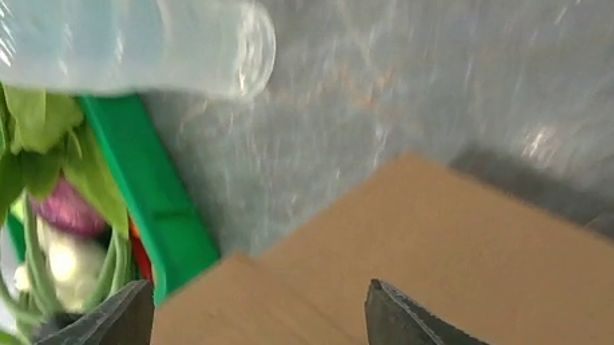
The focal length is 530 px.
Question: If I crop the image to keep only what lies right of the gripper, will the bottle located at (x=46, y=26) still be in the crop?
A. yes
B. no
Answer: B. no

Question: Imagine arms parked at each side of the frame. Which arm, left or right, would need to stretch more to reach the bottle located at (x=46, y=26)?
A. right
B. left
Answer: A. right

